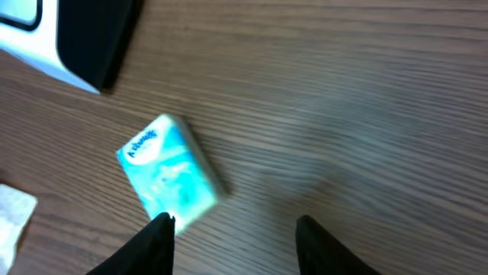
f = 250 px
the teal packet span across:
5.3 cm
